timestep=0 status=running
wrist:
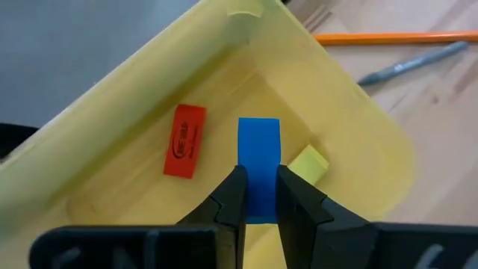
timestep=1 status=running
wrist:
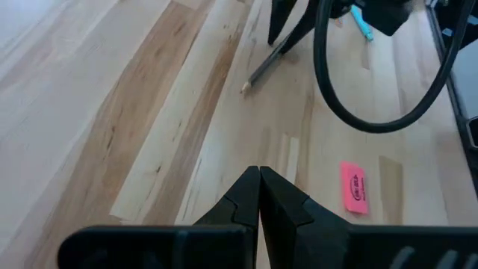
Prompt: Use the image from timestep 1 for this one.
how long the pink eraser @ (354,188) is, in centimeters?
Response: 4.9 centimetres.

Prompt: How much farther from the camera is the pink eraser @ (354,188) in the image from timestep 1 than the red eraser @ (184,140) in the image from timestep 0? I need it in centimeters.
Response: 5.7 centimetres.

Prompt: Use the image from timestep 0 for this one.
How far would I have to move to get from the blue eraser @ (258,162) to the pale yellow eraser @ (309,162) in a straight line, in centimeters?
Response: 8.3 centimetres.

